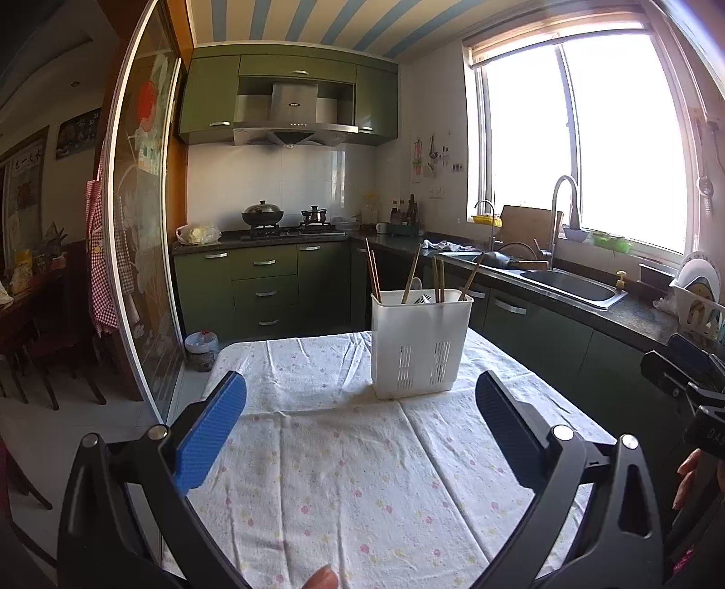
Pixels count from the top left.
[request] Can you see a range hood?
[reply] yes
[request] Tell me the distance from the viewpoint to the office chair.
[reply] I can't see the office chair here.
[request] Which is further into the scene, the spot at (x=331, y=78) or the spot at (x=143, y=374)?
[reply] Of the spot at (x=331, y=78) and the spot at (x=143, y=374), the camera is farther from the spot at (x=331, y=78).
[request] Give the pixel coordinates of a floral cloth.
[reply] (x=362, y=475)
